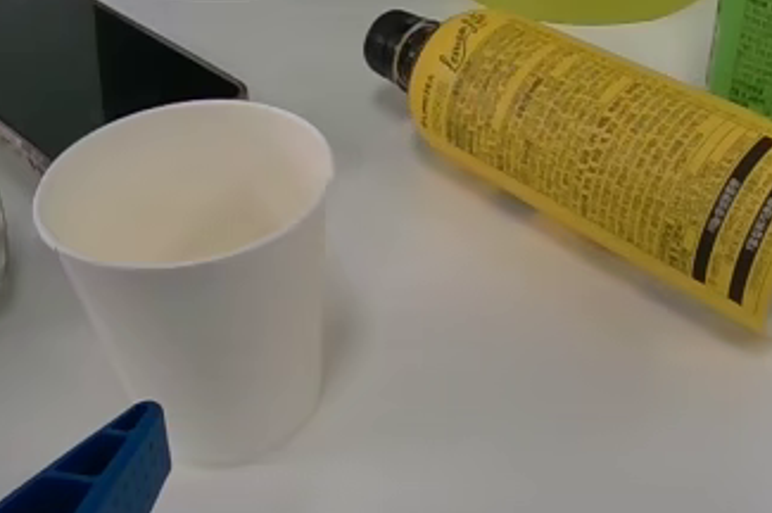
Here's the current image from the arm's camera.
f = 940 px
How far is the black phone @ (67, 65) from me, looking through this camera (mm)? 377 mm or so.
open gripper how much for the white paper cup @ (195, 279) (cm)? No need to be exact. It measures about 6 cm.
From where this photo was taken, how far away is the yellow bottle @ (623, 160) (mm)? Estimated at 296 mm.
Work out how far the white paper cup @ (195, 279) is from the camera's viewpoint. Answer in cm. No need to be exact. The camera is 21 cm from the white paper cup @ (195, 279).
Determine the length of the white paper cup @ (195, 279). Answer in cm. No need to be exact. Around 10 cm, longest side.
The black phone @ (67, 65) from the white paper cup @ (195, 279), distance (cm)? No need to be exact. My estimate is 21 cm.
